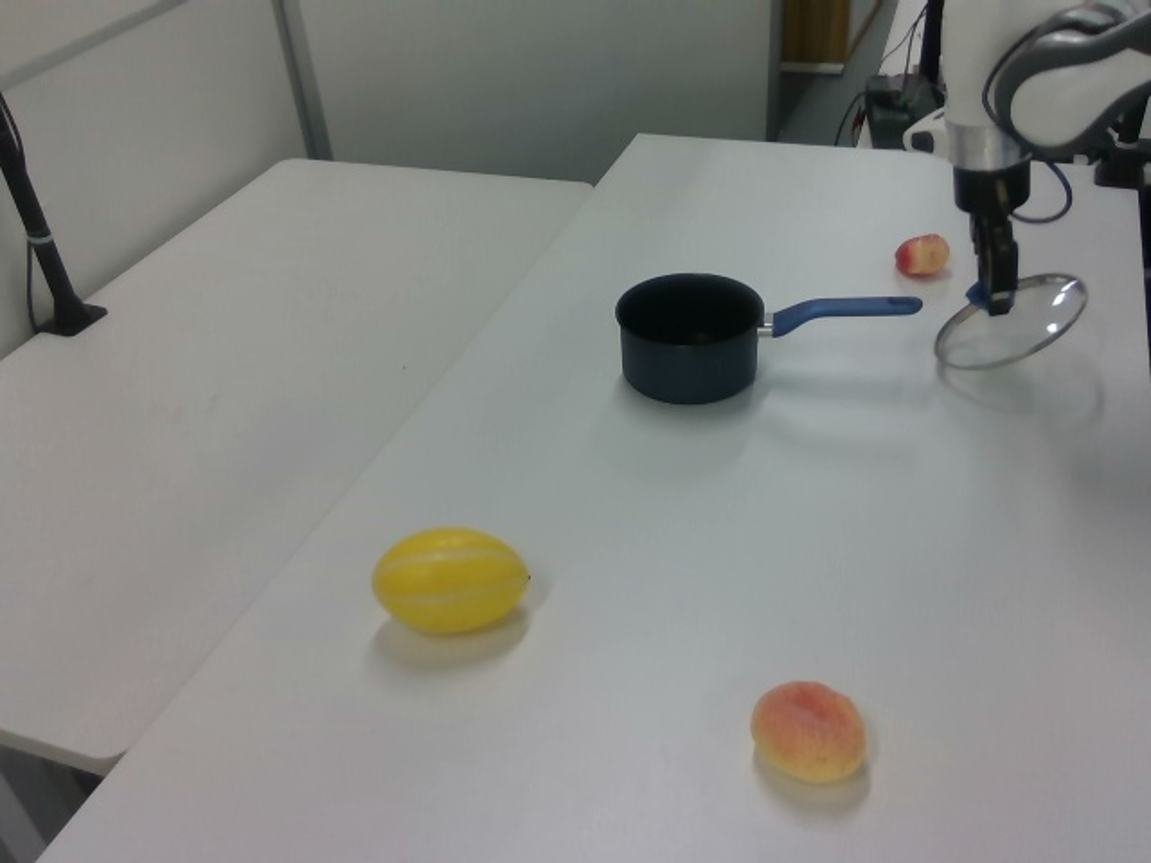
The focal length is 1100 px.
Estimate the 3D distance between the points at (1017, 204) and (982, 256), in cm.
6.7
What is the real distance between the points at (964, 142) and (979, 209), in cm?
7.8
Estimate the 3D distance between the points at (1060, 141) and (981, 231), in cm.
21.7
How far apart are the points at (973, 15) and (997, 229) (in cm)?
22.9
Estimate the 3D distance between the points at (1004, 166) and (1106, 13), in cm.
16.5
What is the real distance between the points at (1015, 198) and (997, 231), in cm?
3.8
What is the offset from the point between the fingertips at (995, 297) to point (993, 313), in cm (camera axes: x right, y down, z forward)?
-1.2, 2.1, -2.7
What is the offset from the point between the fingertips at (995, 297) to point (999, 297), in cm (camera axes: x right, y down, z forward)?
-1.5, 0.6, -4.8
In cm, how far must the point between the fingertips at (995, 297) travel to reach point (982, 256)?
8.2
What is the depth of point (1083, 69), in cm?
91.5
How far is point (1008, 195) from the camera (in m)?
1.12
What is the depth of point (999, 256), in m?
1.13
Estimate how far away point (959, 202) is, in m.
1.15
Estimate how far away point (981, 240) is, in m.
1.17
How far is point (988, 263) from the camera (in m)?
1.17
